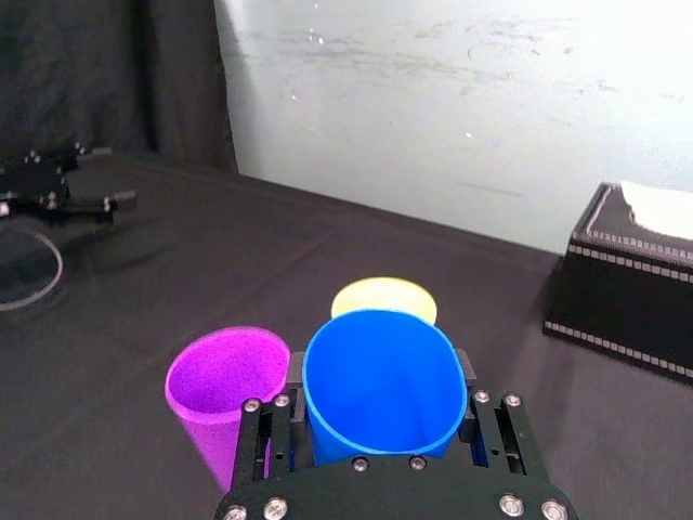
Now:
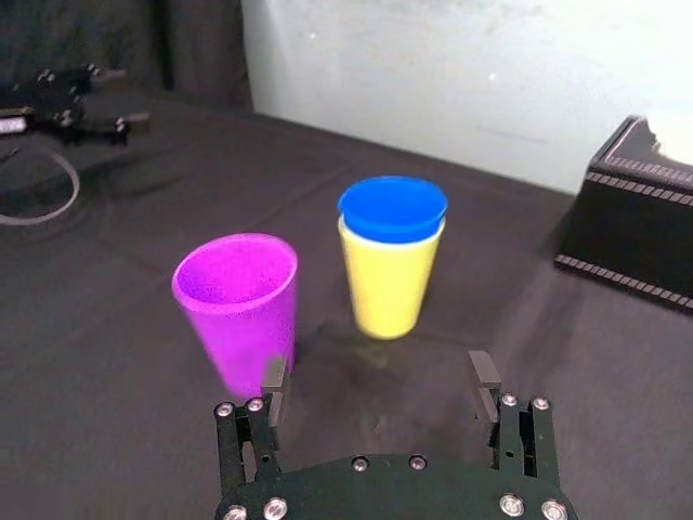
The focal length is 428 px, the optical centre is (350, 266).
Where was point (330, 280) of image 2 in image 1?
hidden
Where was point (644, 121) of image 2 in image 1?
[618, 189]
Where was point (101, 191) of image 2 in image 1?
[85, 265]
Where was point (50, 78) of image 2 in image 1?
[36, 160]
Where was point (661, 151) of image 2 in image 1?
[636, 220]
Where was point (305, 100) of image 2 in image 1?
[288, 157]
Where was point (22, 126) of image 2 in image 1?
[6, 209]
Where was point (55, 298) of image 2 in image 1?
[37, 389]
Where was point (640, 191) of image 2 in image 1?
[622, 263]
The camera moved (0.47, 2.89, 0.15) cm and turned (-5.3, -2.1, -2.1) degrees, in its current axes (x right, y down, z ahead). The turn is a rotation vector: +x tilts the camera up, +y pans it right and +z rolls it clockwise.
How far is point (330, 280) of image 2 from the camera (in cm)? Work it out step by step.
Match in image 1: hidden, so can't triangulate
Estimated depth ≈ 34.7 cm
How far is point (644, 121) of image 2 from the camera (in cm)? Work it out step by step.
Match in image 1: (618, 189)
Lens distortion: small
With the camera's turn undone = (618, 189) rotated by (5.3, 2.1, 2.1) degrees = (650, 156)
Parallax in y = 156 - 121 = 35 px
Pixels from centre = 156 - 266 = -110 px
Depth = (focal length · move down - pixels from centre · move ahead) / parallax = (428 · 2.89 - (-110) · 0.15) / 35 = (1236.92 - (-16.5)) / 35 = 1253.42 / 35 = 35.8 cm
